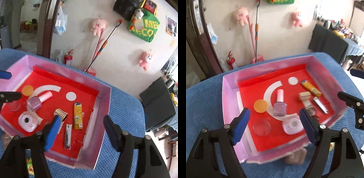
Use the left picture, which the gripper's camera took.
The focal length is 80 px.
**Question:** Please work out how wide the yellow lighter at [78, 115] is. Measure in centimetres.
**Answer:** It's about 2.3 centimetres across.

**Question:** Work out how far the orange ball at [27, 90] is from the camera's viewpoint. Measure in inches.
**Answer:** Somewhere near 8.3 inches.

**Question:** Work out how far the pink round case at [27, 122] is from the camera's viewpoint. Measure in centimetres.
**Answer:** Approximately 15.8 centimetres.

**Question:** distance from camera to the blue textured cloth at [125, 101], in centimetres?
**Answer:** 31.9 centimetres from the camera.

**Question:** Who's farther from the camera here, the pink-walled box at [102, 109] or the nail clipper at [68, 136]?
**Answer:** I think the pink-walled box.

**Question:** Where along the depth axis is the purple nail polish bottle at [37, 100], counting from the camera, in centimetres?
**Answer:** The purple nail polish bottle at [37, 100] sits about 20.0 centimetres away.

